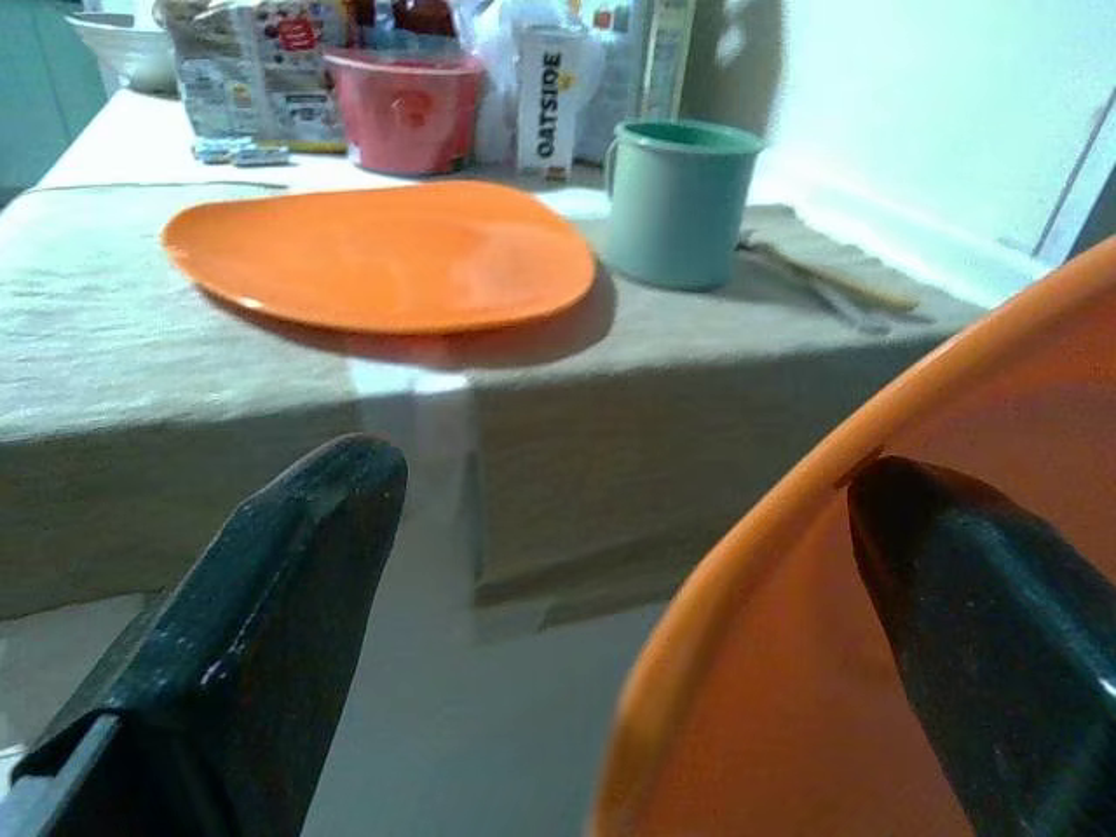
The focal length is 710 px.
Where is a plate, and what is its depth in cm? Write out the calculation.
Position in the image: (431, 257)
Edges: (190, 278), (588, 246)
Apparent size = √((588 − 190)² + (278 − 246)²) = 399 px
Actual size ≈ 22.2 cm
Depth = focal length × actual size / apparent size = 710 × 22.2 / 399 = 39.5 cm
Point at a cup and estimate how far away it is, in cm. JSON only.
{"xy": [675, 175], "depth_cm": 38.7}
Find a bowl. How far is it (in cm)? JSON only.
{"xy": [136, 53], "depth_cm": 75.3}
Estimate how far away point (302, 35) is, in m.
0.588
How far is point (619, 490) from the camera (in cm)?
38.4
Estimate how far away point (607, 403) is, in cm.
34.2
